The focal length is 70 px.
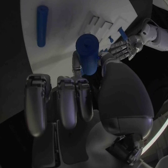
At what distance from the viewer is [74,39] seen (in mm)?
149

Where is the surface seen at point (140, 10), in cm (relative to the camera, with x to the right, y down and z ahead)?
(24.3, -24.7, 17.2)

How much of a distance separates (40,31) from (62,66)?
0.506 feet

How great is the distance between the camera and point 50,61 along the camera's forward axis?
0.167 meters

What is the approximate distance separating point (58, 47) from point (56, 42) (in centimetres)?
1.6

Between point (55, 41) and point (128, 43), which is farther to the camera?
point (128, 43)

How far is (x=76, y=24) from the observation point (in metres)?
0.112

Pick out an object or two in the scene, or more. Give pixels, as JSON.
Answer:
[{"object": "short blue cylinder", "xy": [86, 53]}]

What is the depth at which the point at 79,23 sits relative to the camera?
11.5cm

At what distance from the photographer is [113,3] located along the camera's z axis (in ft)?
0.331

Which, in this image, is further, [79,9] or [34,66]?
[34,66]

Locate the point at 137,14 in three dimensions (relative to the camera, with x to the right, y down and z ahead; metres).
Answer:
(0.222, -0.230, 0.184)

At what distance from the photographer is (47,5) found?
0.193 feet

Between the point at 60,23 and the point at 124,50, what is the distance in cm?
34.3

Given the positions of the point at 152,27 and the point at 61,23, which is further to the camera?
the point at 152,27

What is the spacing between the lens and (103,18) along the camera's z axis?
0.128m

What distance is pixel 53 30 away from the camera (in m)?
0.098

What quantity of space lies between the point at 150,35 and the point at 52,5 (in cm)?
45.1
